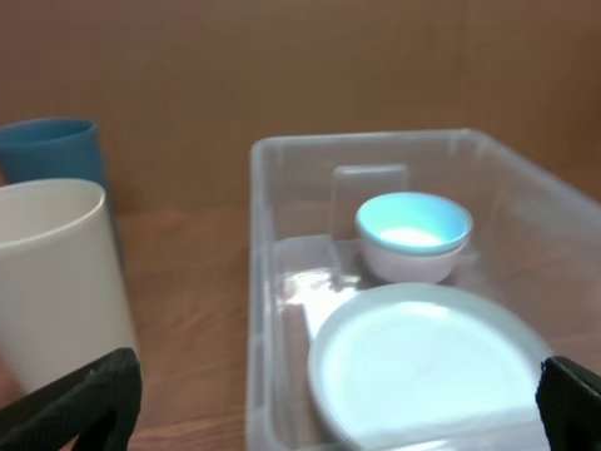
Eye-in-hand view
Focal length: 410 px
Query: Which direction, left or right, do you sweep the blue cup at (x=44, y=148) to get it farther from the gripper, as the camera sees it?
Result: left
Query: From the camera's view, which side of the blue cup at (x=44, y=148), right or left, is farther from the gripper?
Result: left
